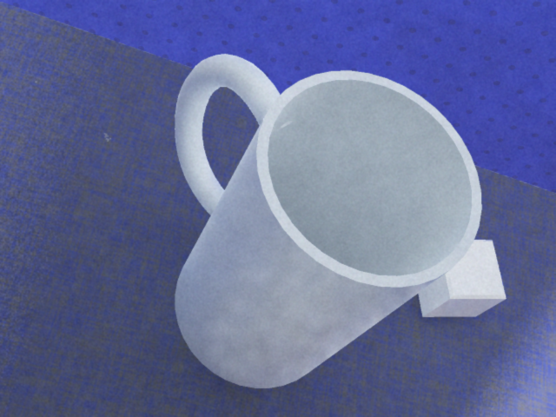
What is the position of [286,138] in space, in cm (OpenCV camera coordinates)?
(0.3, -2.2, 23.7)

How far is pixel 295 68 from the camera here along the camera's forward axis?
2.791 feet

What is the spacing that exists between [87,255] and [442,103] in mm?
643

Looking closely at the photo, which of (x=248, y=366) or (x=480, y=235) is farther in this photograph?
(x=480, y=235)

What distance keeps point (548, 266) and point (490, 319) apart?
0.149 feet

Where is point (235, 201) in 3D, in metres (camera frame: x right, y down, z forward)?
(-0.012, -0.002, 0.212)

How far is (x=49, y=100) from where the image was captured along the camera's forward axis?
31.0 centimetres

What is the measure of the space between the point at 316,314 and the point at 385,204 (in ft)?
0.196

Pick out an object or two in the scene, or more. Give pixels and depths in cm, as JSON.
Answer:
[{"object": "block", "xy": [466, 285], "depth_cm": 30.2}]

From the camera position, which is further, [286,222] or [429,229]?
[429,229]

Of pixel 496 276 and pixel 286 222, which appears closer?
pixel 286 222

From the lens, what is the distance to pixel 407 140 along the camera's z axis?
23.2cm

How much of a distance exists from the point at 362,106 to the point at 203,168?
0.075 meters

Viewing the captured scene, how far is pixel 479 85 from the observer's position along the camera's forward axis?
0.823 metres

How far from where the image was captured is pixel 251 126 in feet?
1.098

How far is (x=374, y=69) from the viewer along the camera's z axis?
0.830 metres

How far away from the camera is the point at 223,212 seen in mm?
224

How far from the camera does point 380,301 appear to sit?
0.200 metres
